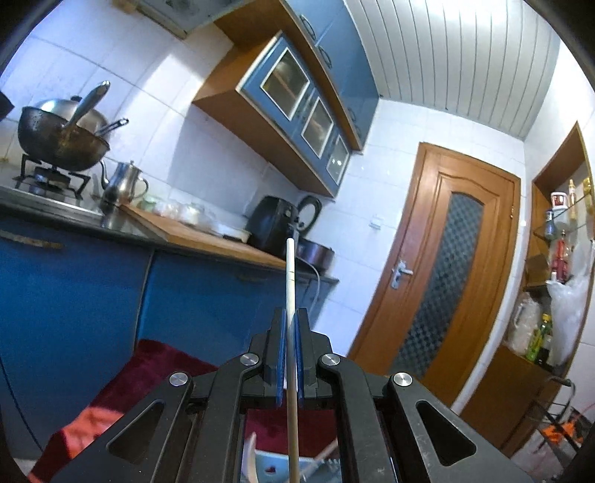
Euclidean pixel (411, 113)–pixel (362, 187) (m): 0.83
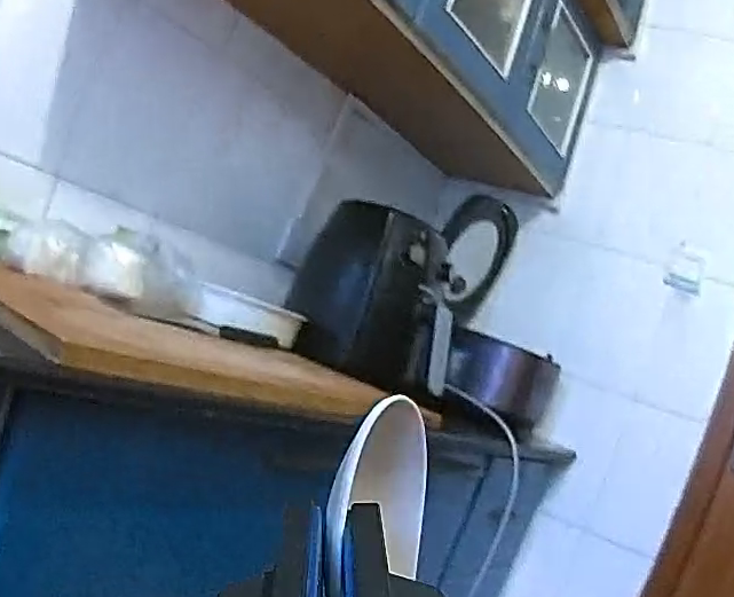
Euclidean pixel (644, 210)–pixel (6, 389) (m): 1.40
